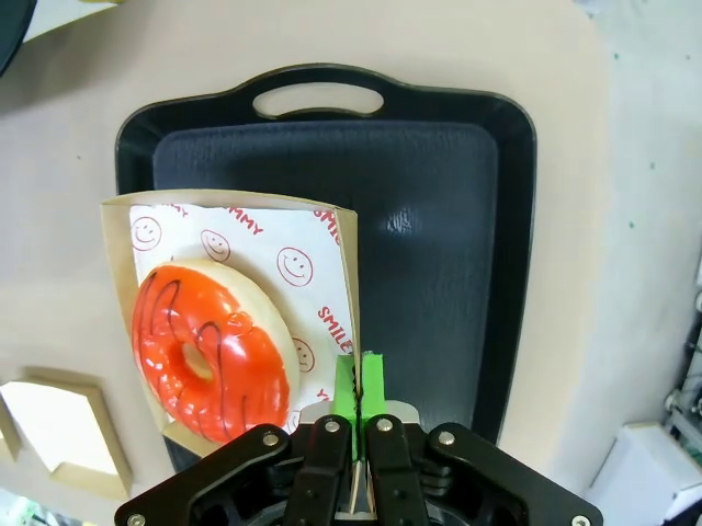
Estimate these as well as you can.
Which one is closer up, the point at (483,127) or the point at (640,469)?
The point at (483,127)
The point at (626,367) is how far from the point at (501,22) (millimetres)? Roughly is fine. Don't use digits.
One thousand six hundred thirty-three millimetres
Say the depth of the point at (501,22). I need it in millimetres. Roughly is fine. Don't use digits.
Two hundred thirty-eight millimetres
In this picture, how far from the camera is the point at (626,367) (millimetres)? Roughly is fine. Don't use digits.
One thousand three hundred fifty-six millimetres
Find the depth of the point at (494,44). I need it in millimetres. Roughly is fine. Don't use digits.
Two hundred forty-three millimetres
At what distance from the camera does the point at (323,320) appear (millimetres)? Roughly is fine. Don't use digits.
One hundred fifty-seven millimetres
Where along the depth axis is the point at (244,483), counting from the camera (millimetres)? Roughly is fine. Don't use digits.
Eighty-six millimetres
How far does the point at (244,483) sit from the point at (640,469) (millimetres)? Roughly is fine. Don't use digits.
One thousand eight hundred ninety-five millimetres
